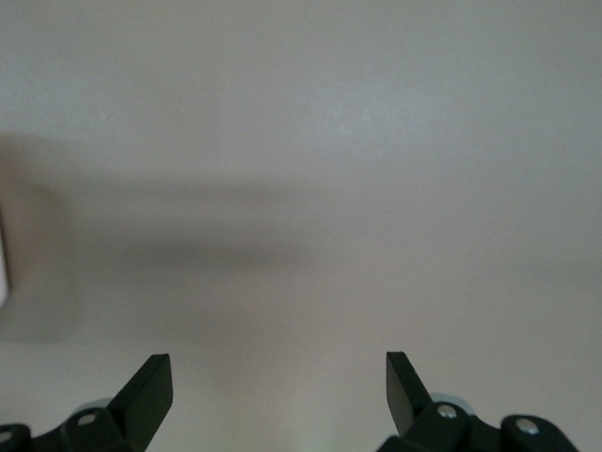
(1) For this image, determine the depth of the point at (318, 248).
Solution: Roughly 52.9 cm from the viewpoint.
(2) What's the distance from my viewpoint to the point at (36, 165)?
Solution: Maybe 51.2 cm.
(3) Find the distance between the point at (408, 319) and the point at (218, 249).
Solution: That's roughly 30.4 cm.
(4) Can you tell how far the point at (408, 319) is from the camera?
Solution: Its depth is about 55.1 cm.
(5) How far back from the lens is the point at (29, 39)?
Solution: That's 47.6 cm.
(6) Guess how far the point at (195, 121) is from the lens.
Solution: Its depth is about 49.5 cm.
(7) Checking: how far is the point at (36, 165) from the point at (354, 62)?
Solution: It comes to 46.5 cm.
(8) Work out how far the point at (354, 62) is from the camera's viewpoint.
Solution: Around 47.4 cm.
